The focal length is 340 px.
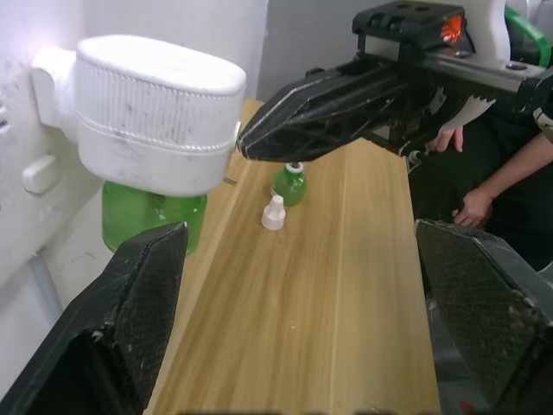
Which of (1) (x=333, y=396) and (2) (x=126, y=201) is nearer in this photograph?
(2) (x=126, y=201)

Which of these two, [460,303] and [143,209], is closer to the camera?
[460,303]

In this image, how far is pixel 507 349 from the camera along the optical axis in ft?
0.213

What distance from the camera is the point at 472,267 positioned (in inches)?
2.96

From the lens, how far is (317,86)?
0.130m

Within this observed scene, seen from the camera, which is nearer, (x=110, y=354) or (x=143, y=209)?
(x=110, y=354)

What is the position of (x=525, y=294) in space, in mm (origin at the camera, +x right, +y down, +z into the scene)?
(46, 16, 61)

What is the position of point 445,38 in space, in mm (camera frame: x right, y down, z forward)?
(67, -65, 133)

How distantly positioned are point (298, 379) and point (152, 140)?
26.3 centimetres

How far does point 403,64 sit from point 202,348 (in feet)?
0.898

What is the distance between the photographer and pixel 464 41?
0.458 ft

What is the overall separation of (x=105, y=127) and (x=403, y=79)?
113 millimetres

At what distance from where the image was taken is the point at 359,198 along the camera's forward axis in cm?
47.8

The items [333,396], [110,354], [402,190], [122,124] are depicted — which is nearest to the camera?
[110,354]

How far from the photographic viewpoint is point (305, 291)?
1.175 feet

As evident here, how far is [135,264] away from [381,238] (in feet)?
1.293

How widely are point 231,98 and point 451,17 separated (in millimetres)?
92

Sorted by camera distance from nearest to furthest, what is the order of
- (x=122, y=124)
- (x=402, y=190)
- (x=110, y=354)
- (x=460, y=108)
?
(x=110, y=354) < (x=122, y=124) < (x=460, y=108) < (x=402, y=190)

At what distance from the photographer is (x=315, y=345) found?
1.043ft

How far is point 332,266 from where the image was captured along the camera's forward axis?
386mm

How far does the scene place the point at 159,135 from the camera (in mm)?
101

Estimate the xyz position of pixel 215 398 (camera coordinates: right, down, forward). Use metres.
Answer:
(-0.047, 0.157, 0.276)

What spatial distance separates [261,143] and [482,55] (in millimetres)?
93
